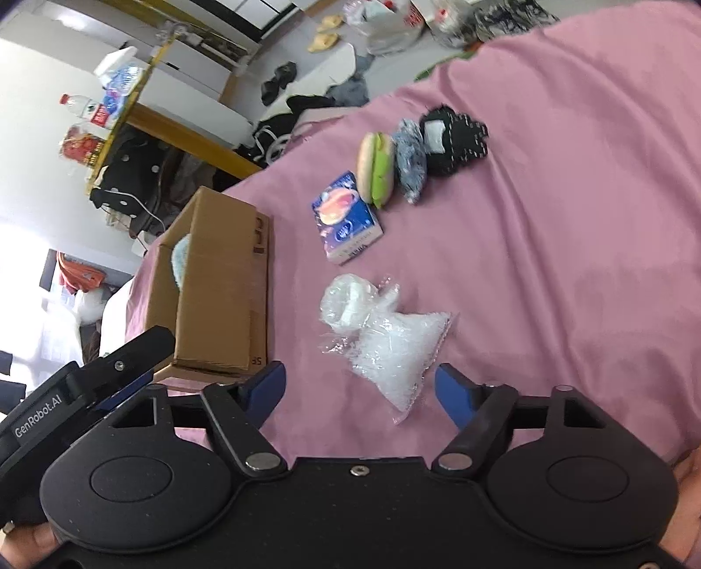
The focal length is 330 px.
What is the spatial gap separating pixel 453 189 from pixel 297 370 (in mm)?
193

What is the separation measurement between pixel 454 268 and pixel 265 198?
0.877 ft

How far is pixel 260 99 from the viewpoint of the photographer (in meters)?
1.517

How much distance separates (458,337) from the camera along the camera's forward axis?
0.192 metres

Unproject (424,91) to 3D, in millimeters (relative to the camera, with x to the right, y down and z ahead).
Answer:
(58, -179, 253)

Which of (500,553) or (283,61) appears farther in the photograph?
(283,61)

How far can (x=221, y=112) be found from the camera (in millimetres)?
1408

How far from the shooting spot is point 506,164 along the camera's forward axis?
0.193 meters

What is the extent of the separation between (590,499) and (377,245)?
0.763 feet

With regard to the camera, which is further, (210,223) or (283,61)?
(283,61)

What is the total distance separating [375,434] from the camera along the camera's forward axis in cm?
20.5

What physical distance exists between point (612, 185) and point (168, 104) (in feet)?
5.484

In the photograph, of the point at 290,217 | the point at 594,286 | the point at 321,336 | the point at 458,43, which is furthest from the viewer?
the point at 458,43

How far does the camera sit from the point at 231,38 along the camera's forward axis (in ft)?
6.681

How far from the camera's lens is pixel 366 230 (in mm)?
251

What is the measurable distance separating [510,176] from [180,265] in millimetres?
330

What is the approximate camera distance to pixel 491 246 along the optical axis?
0.194 metres

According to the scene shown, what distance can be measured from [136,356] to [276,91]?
1.772m

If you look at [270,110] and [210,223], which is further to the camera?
[270,110]

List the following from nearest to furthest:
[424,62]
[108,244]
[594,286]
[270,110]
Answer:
[594,286], [424,62], [108,244], [270,110]

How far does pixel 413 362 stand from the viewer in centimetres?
19.7

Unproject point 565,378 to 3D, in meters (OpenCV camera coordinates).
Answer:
(0.109, 0.047, 0.145)

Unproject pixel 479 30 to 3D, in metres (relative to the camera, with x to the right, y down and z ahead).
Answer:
(0.361, -0.787, 0.708)
